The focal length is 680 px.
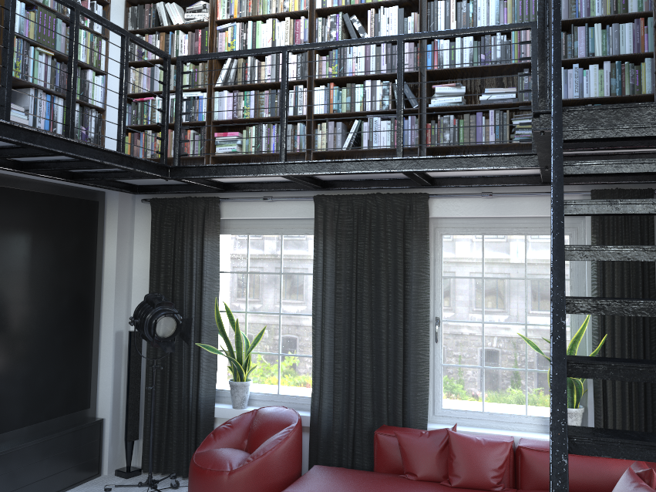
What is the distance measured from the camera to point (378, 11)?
5406 millimetres

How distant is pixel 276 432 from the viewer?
201 inches

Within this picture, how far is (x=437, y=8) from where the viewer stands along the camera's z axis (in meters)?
5.10

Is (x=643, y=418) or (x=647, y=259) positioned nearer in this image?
(x=647, y=259)

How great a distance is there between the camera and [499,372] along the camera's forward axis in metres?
5.27

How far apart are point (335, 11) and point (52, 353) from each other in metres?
3.52

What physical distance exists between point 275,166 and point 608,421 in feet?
9.44

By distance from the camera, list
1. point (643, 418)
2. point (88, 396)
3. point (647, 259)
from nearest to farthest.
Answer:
point (647, 259) < point (643, 418) < point (88, 396)

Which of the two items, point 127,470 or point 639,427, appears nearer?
point 639,427

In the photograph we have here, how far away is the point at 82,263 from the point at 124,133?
1.66m

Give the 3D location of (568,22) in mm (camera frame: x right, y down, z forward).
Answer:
(1715, -1592, 4830)

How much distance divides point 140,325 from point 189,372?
830mm

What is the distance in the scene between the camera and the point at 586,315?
5.07m

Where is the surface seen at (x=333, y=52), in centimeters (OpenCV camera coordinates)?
(4, -153, 536)

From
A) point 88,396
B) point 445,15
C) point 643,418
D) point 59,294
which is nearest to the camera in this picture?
point 643,418

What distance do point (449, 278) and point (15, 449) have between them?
11.3 feet

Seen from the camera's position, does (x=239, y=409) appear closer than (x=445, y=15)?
No

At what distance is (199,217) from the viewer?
19.2 ft

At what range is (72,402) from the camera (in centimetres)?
561

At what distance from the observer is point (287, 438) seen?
193 inches

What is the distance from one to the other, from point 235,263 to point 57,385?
5.70 ft

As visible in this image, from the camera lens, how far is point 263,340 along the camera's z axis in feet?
19.4

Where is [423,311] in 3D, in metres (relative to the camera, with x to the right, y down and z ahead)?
(0.73, 0.49, 5.24)
